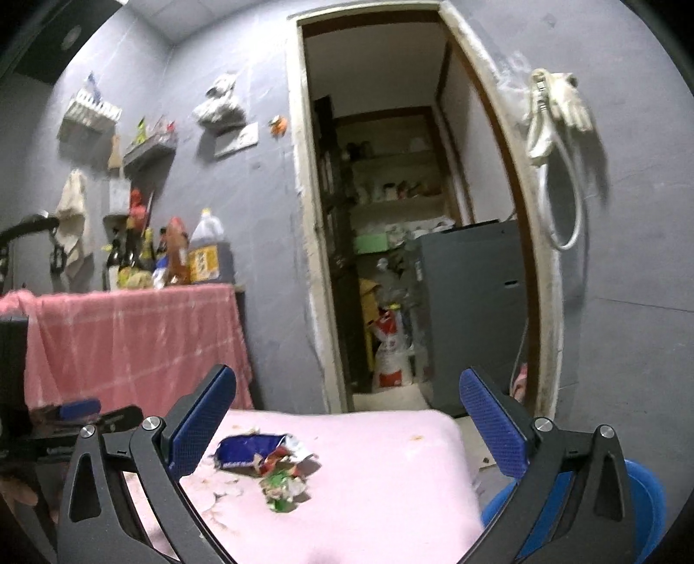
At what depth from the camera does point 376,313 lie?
5.538 feet

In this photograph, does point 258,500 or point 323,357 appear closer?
point 258,500

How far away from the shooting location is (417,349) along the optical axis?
4.730ft

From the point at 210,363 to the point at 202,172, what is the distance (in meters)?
0.67

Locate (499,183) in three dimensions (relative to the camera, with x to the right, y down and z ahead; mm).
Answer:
(807, -549, 1140)

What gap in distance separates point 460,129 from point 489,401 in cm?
191.1

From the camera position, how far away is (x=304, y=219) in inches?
29.63

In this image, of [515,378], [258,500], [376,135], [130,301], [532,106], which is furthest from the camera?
[376,135]

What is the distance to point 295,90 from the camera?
736 mm

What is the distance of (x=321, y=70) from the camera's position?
1304mm

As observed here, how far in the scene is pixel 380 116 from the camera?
1.88 metres

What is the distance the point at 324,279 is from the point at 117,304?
21.66 inches

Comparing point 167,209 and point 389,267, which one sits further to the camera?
point 389,267

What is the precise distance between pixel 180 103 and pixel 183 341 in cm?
107.8

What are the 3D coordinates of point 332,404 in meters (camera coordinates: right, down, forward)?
(-0.035, 0.355, 0.766)

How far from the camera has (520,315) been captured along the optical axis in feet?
3.28

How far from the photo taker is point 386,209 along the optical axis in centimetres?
196.4

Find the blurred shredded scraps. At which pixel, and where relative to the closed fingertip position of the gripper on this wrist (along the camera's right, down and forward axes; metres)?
(282, 482), offset (-0.058, 0.141, 0.065)
